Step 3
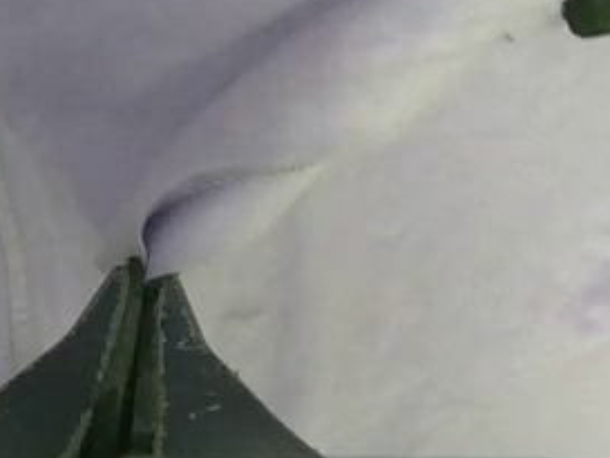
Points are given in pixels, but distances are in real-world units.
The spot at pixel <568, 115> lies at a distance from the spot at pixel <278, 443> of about 245mm.
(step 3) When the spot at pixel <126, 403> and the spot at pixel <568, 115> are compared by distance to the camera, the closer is the spot at pixel <126, 403>.
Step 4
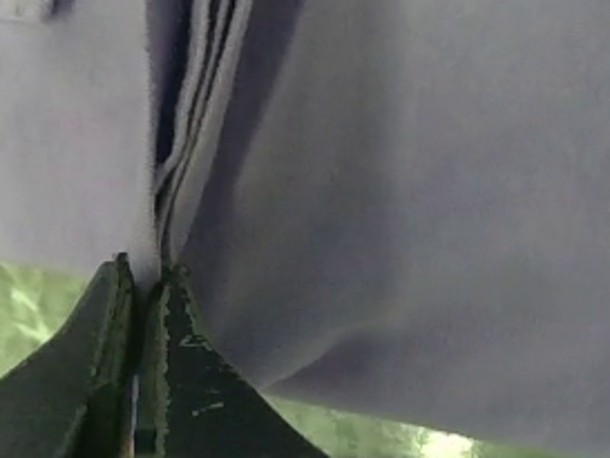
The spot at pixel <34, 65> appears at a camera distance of 196mm.
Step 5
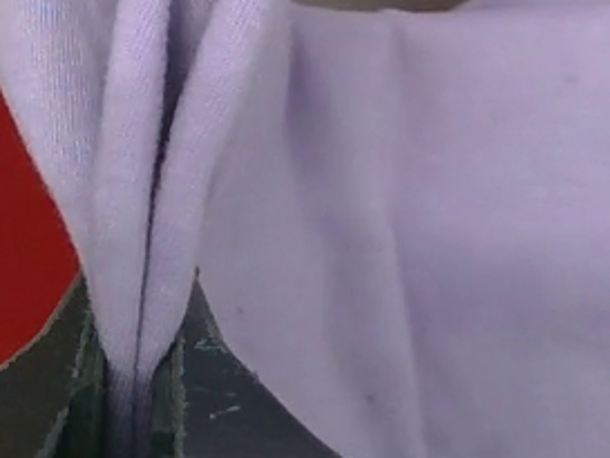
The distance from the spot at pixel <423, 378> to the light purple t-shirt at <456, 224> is 43mm.
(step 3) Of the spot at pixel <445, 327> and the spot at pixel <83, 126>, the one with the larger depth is the spot at pixel <445, 327>.
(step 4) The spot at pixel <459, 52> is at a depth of 170mm.
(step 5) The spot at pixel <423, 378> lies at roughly 244mm from the camera.
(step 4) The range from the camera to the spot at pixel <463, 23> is 169mm.
